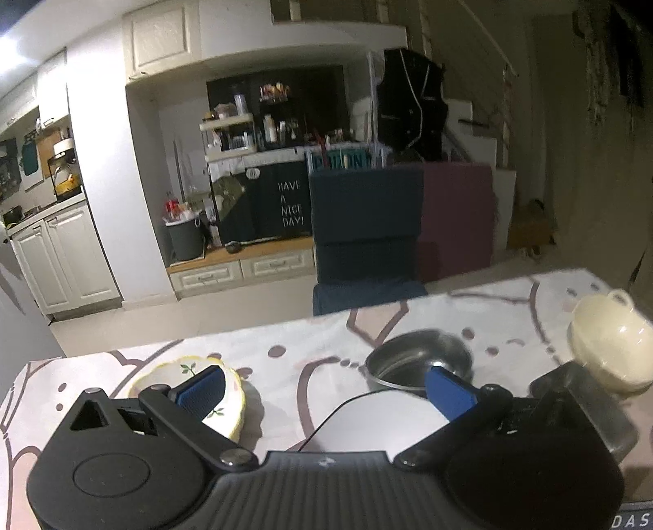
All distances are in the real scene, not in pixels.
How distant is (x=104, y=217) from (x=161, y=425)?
2.09 m

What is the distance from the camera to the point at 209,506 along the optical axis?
0.04 m

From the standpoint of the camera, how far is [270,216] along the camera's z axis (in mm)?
1877

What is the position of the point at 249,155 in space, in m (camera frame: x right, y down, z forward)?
(-0.464, -0.852, 1.654)

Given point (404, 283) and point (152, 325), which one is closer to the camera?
point (404, 283)

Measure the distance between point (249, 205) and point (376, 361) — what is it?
172.2 cm

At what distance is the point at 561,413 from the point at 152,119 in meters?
2.32

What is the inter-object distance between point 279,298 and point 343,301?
0.88 metres

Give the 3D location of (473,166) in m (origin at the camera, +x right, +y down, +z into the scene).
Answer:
(0.923, -0.824, 1.637)

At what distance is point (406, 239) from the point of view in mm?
1060

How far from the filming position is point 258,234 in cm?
192.8

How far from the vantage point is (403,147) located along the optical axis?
5.373ft

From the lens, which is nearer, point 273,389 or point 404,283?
point 273,389

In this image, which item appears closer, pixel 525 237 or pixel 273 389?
pixel 273 389

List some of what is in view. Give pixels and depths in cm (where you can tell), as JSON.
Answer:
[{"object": "small yellow-rimmed floral bowl", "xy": [229, 387]}, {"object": "handle", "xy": [628, 297]}, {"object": "dark metal round bowl", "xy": [416, 363], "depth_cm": 33.4}, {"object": "maroon chair", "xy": [457, 216], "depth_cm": 175.4}, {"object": "dark blue chair", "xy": [367, 228], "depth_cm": 102.1}]

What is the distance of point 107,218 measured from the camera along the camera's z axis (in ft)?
5.08

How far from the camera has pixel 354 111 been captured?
1.82m

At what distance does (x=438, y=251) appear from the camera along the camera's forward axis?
71.62 inches
